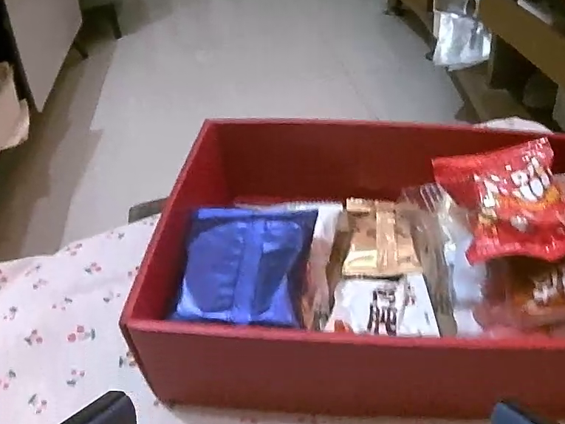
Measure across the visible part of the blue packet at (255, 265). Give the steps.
Actual size ≈ 6.4 cm
Edges: (186, 261), (305, 269)
Size in pixels = √((305 - 186)² + (269 - 261)²) = 119 px
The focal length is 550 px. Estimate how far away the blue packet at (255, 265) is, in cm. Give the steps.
Depth = focal length × actual size / size in pixels = 550 × 6.4 / 119 = 29.6 cm
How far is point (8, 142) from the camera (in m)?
0.810
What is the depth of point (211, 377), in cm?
26.9
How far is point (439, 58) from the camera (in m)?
0.951
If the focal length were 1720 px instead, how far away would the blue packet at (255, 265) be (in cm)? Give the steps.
Depth = focal length × actual size / size in pixels = 1720 × 6.4 / 119 = 92.5 cm
